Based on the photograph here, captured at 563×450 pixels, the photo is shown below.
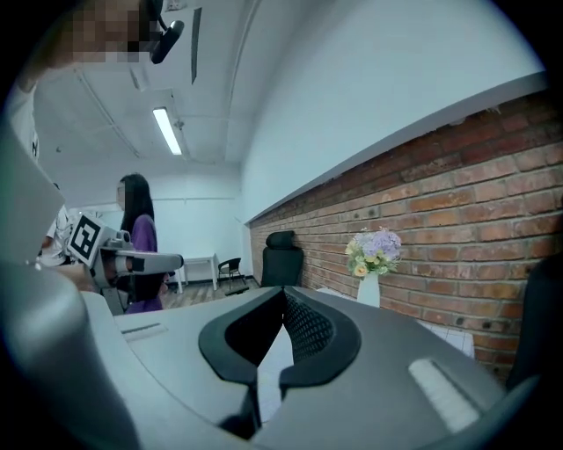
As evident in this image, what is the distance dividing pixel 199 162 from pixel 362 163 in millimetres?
3845

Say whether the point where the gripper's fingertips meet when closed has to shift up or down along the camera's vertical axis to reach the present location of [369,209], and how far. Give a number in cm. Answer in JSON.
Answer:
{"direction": "up", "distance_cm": 11.8}

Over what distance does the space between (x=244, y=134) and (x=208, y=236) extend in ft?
7.95

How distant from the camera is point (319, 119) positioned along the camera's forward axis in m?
0.59

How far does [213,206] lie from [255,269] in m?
1.83

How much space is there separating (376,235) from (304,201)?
700 millimetres

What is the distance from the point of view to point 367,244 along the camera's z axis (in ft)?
1.18

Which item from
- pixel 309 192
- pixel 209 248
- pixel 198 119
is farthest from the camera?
pixel 209 248

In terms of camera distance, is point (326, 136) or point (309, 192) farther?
point (309, 192)

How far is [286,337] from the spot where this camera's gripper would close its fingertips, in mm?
487

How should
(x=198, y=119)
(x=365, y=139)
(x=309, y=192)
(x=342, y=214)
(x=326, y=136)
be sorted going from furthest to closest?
(x=198, y=119), (x=309, y=192), (x=342, y=214), (x=326, y=136), (x=365, y=139)

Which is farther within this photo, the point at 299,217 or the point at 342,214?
the point at 299,217

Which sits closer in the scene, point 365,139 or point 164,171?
point 365,139

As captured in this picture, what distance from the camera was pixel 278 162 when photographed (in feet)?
3.64

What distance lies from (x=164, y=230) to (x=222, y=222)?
1496mm

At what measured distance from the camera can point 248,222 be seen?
9.550 ft

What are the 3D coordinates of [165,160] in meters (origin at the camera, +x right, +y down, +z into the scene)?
(-3.151, -1.713, 2.693)

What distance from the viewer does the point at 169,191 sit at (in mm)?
2713

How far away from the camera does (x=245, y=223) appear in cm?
295.7

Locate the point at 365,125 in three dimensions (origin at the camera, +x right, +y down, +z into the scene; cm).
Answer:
(30.8, -36.7, 37.9)

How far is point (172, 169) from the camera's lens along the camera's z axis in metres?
2.76

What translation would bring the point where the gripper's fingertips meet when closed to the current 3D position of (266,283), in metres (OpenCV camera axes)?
(-0.148, 0.540, 1.140)

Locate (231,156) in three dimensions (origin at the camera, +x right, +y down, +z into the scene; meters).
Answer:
(-1.281, -1.689, 3.024)

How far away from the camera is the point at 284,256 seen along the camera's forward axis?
3.824 feet

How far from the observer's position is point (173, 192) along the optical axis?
2.75 m

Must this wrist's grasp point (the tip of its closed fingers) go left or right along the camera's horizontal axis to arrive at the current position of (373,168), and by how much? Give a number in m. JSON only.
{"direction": "right", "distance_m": 0.412}

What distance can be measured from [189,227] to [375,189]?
11.594 feet
